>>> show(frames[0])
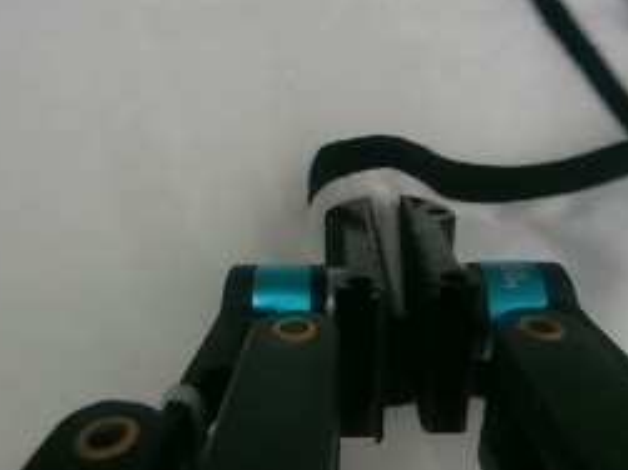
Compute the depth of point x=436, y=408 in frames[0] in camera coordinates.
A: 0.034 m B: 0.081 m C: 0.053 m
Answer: B
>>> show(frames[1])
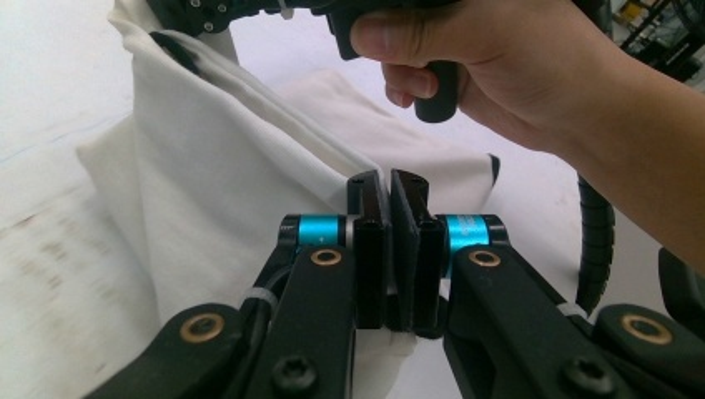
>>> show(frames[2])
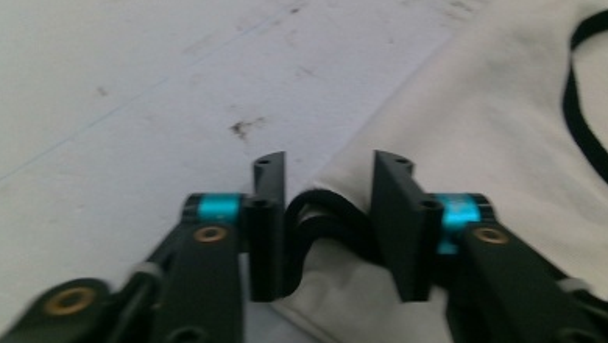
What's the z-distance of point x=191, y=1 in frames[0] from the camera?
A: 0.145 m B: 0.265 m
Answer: A
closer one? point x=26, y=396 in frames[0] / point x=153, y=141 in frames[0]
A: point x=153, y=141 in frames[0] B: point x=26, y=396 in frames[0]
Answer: B
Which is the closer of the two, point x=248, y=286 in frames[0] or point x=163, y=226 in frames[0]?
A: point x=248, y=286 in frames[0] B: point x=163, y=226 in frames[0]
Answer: A
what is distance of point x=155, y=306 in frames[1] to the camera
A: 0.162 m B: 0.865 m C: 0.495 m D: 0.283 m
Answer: A
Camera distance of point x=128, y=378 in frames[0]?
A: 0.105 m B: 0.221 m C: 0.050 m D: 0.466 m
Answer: A
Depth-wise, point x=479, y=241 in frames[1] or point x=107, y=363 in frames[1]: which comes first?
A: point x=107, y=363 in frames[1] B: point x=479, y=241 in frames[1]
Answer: B
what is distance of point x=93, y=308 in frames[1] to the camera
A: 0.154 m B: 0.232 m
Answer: A
